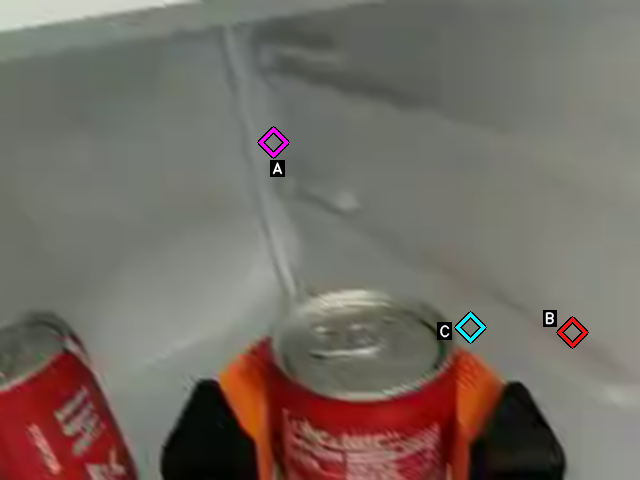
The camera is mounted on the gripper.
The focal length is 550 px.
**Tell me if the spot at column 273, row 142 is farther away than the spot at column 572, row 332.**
Yes.

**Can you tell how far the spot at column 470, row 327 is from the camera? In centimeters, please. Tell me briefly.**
Around 27.4cm.

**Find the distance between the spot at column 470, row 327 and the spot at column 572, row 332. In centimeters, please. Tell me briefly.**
Straight line: 6.4cm.

